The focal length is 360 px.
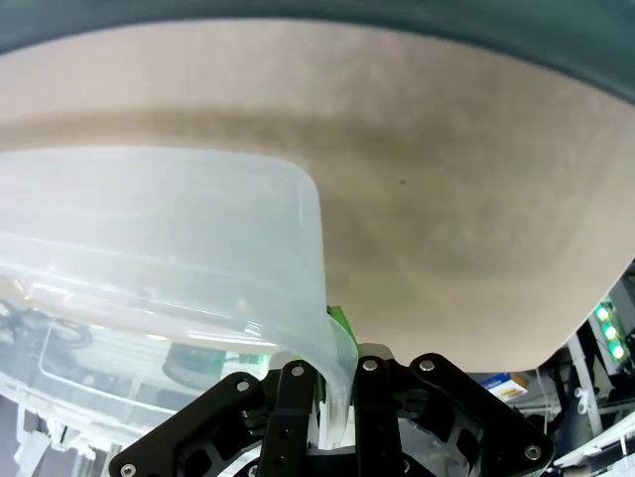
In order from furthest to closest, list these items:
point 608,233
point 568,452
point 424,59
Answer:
point 568,452 > point 608,233 > point 424,59

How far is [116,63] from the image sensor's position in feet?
0.421

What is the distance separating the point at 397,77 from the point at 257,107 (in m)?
0.059

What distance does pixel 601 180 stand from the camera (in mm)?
145

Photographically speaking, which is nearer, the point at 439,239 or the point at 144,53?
the point at 144,53

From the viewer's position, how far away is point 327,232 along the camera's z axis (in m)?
0.188

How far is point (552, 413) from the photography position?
183.6 cm

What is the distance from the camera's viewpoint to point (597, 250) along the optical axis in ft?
0.582

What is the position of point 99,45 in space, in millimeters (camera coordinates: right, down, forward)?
(-97, -89, 122)

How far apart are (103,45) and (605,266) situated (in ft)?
1.018

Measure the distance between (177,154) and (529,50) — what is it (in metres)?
0.163

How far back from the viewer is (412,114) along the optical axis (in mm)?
139

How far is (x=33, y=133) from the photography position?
153 millimetres

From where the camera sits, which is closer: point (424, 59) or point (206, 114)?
point (424, 59)

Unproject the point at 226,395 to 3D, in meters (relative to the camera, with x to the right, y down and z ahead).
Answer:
(-0.027, 0.045, 0.101)

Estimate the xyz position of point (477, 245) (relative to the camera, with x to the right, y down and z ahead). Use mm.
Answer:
(87, 0, 185)

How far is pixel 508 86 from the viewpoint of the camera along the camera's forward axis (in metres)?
0.124

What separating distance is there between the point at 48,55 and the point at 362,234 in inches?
7.43

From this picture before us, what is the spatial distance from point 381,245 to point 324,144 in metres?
0.066

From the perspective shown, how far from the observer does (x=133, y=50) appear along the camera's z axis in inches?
4.91

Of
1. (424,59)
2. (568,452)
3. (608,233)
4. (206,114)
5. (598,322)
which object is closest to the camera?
(424,59)

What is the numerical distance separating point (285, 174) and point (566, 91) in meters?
0.133

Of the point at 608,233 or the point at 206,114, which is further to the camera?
the point at 608,233
